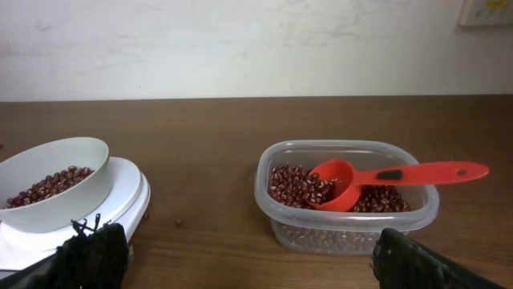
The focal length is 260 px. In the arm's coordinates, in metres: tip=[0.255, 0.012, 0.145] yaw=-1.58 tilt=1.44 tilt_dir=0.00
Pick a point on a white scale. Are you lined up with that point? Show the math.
White scale: pixel (26, 247)
Going straight down, the gripper lands: below the image
Gap right in the image ≈ -0.235 m
Gap up in the image ≈ 0.097 m
Image right, in the arm's axes = (cos(yaw), sin(yaw)) = (cos(-1.58), sin(-1.58)) = (-0.009, -1.000)
Image up, in the arm's axes = (-sin(yaw), cos(yaw)) = (1.000, -0.009)
Move = gap right * image right + gap up * image up = -0.235 * (-0.009, -1.000) + 0.097 * (1.000, -0.009) = (0.099, 0.234) m
Target = tip + move = (0.255, 0.012) + (0.099, 0.234) = (0.354, 0.246) m
Length of the move = sqrt(0.099^2 + 0.234^2) = 0.254 m
Lined up (within 0.02 m)? 0.254 >= 0.02, so no
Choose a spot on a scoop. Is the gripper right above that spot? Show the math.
Scoop: pixel (441, 172)
Going straight down, the gripper lands: below the image
Gap right in the image ≈ 0.136 m
Gap up in the image ≈ 0.091 m
Image right, in the arm's axes = (cos(yaw), sin(yaw)) = (cos(-1.58), sin(-1.58)) = (-0.009, -1.000)
Image up, in the arm's axes = (-sin(yaw), cos(yaw)) = (1.000, -0.009)
Move = gap right * image right + gap up * image up = 0.136 * (-0.009, -1.000) + 0.091 * (1.000, -0.009) = (0.090, -0.137) m
Target = tip + move = (0.255, 0.012) + (0.090, -0.137) = (0.345, -0.125) m
Length of the move = sqrt(0.090^2 + (-0.137)^2) = 0.164 m
Lined up (within 0.02 m)? 0.164 >= 0.02, so no
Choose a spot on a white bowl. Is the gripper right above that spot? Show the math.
White bowl: pixel (42, 217)
Going straight down, the gripper lands: below the image
Gap right in the image ≈ -0.204 m
Gap up in the image ≈ 0.101 m
Image right, in the arm's axes = (cos(yaw), sin(yaw)) = (cos(-1.58), sin(-1.58)) = (-0.009, -1.000)
Image up, in the arm's axes = (-sin(yaw), cos(yaw)) = (1.000, -0.009)
Move = gap right * image right + gap up * image up = -0.204 * (-0.009, -1.000) + 0.101 * (1.000, -0.009) = (0.103, 0.203) m
Target = tip + move = (0.255, 0.012) + (0.103, 0.203) = (0.358, 0.215) m
Length of the move = sqrt(0.103^2 + 0.203^2) = 0.228 m
Lined up (within 0.02 m)? 0.228 >= 0.02, so no
